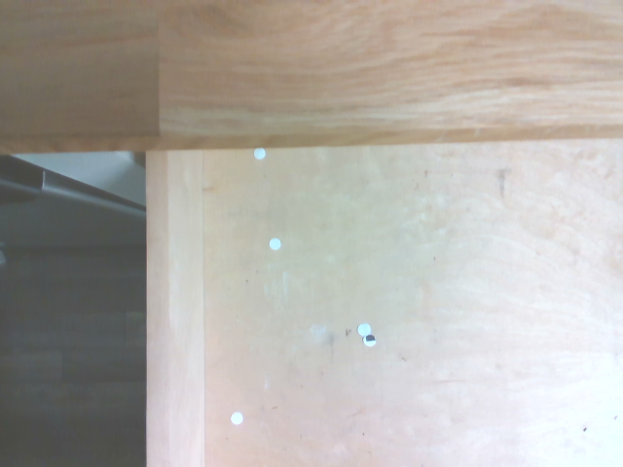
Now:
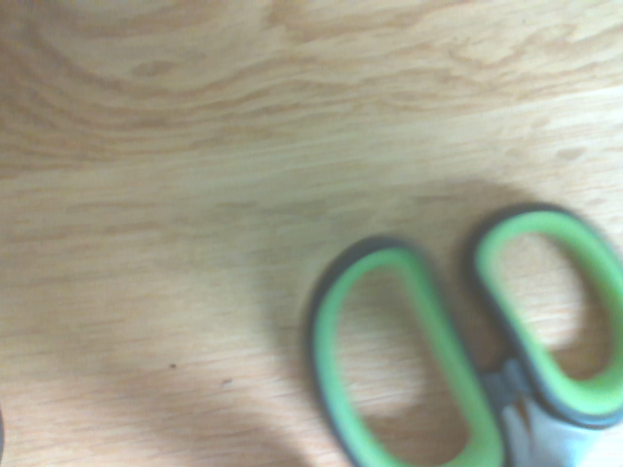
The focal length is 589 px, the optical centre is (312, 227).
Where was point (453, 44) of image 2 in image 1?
out of view
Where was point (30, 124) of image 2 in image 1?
out of view
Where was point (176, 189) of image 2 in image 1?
out of view
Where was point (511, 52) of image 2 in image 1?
out of view
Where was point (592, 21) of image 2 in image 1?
out of view
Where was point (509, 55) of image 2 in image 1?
out of view
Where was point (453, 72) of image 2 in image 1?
out of view
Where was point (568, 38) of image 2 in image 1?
out of view
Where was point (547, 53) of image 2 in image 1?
out of view
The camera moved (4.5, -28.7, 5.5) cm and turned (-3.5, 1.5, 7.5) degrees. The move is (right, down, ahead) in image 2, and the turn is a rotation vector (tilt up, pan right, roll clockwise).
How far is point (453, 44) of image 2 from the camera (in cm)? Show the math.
In image 1: out of view, so can't triangulate
Estimated depth ≈ 15.1 cm
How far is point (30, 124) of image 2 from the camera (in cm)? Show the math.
In image 1: out of view, so can't triangulate
Estimated depth ≈ 15.1 cm
